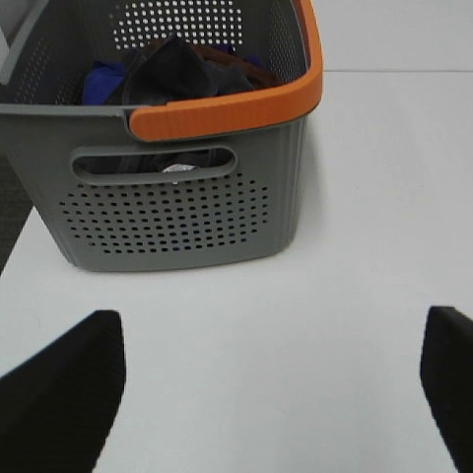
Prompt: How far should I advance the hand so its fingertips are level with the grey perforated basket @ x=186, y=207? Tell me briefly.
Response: Approx. 279 millimeters.

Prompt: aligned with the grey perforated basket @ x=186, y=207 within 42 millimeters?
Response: nope

